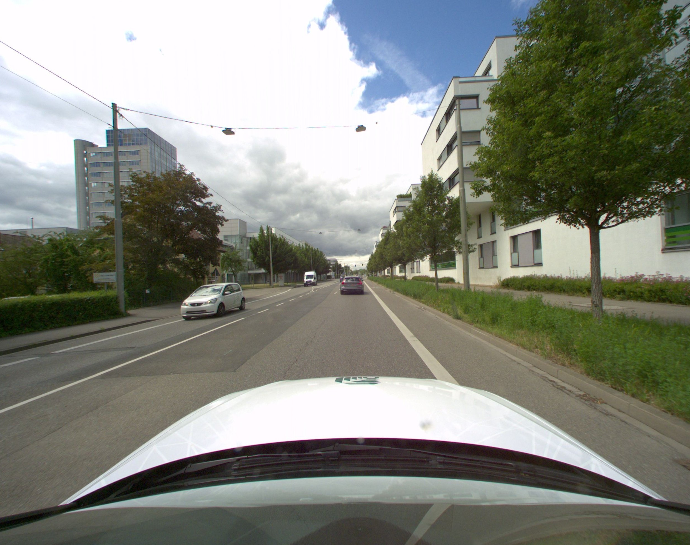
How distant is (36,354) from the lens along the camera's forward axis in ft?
22.8

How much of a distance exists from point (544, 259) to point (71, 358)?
69.7 feet

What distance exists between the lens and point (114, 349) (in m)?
6.67

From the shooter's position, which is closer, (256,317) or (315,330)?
(315,330)

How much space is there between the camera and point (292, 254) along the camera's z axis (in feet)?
183

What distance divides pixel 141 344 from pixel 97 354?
91 cm

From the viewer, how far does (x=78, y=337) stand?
361 inches

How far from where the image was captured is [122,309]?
1338cm

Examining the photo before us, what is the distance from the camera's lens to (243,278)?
8013 centimetres

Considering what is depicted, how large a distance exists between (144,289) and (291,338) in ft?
62.3

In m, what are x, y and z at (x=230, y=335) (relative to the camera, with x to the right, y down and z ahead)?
(-3.13, 1.70, 7.47)

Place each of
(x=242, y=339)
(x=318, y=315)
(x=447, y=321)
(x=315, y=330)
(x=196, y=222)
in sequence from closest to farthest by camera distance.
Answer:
(x=242, y=339), (x=315, y=330), (x=447, y=321), (x=318, y=315), (x=196, y=222)

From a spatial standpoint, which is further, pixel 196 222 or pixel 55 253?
pixel 55 253

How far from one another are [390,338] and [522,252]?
1727 centimetres

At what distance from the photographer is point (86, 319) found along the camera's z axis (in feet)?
38.0

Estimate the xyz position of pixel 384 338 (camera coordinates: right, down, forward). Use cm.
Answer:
(94, 155, 638)

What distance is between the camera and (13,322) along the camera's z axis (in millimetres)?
9361

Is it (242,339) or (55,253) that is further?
(55,253)

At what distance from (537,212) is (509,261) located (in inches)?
632

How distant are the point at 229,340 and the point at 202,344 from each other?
0.59 m

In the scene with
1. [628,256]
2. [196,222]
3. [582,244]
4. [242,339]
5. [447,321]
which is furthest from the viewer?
[196,222]

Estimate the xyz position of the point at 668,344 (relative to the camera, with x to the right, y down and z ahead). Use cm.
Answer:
(477, 106, 381)

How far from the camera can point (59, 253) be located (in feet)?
77.8
